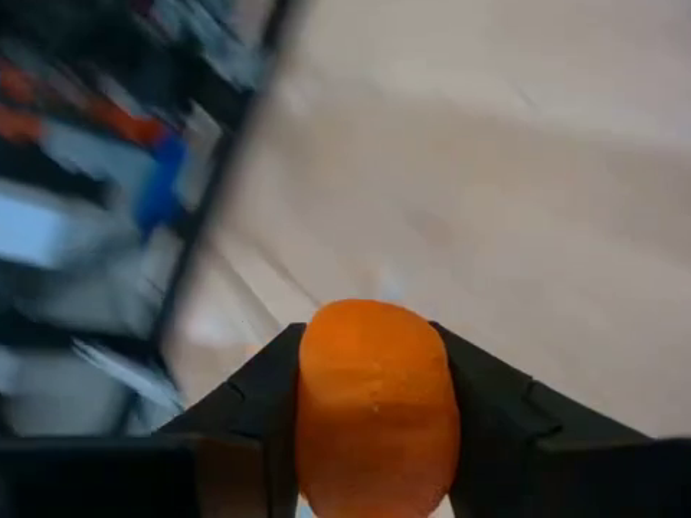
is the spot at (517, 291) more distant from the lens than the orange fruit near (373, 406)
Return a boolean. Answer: True
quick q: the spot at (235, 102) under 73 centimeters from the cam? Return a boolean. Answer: True
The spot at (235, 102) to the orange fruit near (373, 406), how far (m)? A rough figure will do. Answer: 0.57 meters.
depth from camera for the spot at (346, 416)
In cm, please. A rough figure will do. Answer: 7 centimeters.
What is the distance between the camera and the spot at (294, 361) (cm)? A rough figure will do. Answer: 8 centimeters.
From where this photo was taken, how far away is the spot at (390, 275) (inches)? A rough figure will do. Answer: 14 inches.
